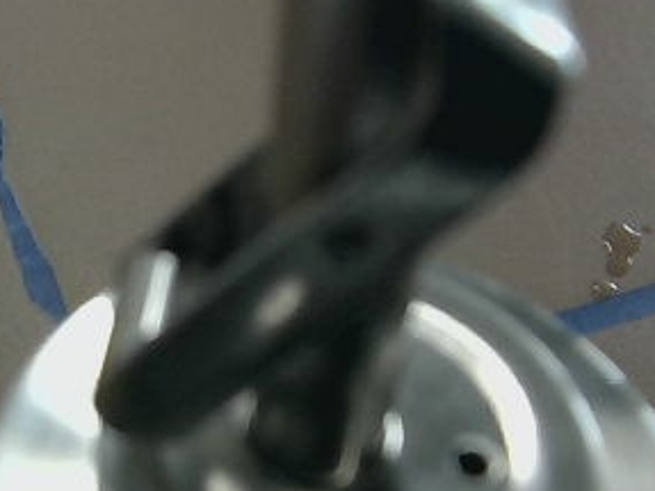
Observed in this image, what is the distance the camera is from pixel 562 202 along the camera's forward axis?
0.379 metres

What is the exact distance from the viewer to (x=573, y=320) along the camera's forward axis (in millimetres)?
341

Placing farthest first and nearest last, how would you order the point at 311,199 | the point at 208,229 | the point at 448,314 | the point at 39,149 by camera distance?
the point at 39,149 > the point at 448,314 > the point at 208,229 > the point at 311,199

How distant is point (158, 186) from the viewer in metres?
0.361

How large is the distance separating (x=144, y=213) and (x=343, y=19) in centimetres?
23.0

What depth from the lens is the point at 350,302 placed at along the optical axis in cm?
15.0

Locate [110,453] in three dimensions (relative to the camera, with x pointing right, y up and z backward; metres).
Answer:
(-0.040, -0.038, -0.192)

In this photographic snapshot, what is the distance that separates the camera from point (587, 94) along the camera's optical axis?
1.385 feet

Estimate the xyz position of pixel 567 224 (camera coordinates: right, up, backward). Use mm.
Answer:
(79, 7, -371)

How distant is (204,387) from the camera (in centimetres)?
16.1

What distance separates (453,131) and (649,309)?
23.4 cm

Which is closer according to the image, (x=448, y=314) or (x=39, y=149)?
(x=448, y=314)

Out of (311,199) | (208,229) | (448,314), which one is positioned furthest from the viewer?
(448,314)

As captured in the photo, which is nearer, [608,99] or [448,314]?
[448,314]

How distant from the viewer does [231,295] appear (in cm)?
15.3

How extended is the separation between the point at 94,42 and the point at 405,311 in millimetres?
284

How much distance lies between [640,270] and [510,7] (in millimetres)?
248

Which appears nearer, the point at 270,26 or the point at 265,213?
the point at 265,213

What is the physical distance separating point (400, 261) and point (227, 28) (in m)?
0.302

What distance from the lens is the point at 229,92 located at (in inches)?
15.79

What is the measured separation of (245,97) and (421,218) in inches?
10.56

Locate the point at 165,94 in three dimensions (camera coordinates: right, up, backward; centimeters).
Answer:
(-6.1, 5.7, -39.6)

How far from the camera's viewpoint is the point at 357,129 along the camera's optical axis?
5.43 inches
